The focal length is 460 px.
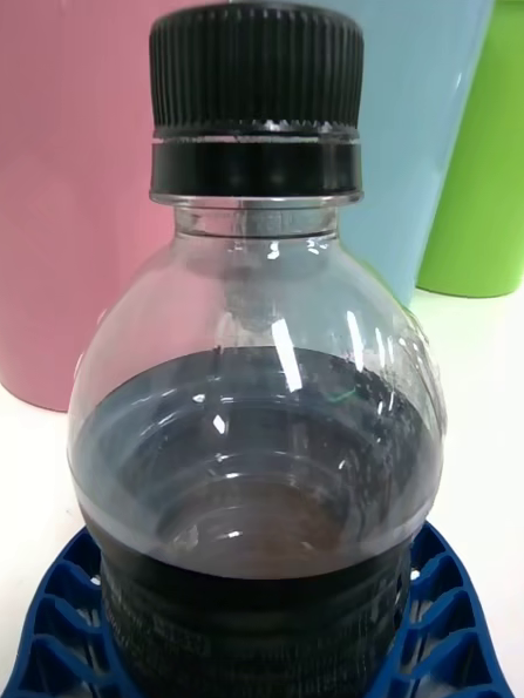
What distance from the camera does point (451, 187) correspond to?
390 millimetres

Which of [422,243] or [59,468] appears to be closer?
[59,468]

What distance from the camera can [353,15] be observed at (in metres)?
0.237

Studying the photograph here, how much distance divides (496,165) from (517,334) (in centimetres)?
14.0

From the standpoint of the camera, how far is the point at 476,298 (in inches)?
17.35

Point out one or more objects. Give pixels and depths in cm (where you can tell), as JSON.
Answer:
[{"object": "pink bin", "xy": [62, 190], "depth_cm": 20.5}, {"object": "light blue bin", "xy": [413, 130], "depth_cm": 27.6}, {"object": "bottle", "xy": [263, 425]}]

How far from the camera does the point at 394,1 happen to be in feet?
0.764

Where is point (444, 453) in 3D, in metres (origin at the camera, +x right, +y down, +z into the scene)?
(0.104, 0.060, 0.261)

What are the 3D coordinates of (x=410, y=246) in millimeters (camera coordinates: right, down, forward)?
(107, -74, 333)

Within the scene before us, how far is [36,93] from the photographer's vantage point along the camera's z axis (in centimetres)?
18.2

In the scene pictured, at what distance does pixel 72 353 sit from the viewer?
250mm

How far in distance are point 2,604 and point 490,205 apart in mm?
429

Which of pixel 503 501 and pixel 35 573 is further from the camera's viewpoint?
pixel 503 501

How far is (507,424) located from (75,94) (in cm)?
29.1

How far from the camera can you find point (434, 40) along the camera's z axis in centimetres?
24.9

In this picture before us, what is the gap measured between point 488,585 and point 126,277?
0.218 meters

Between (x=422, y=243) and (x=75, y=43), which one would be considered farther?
(x=422, y=243)

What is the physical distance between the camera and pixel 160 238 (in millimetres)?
235
